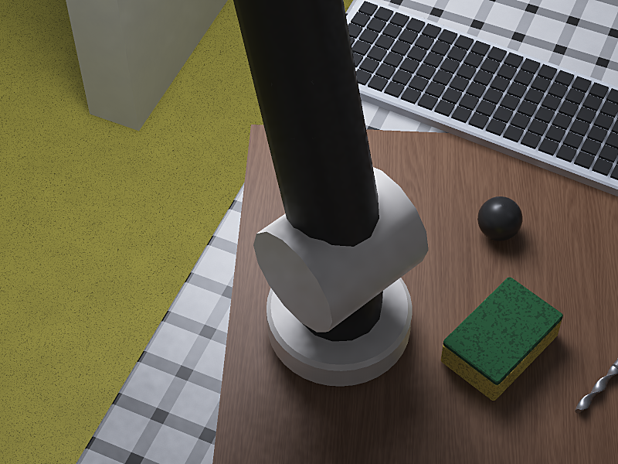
Camera distance of the keyboard @ x=487, y=93? Write numbers in words. one hundred thirty-six centimetres
Could you estimate how far the ball @ x=500, y=218 is from the camera? Write numbers in words. one hundred twenty-three centimetres
the depth at the sponge @ x=500, y=338? Write numbers in words. one hundred sixteen centimetres
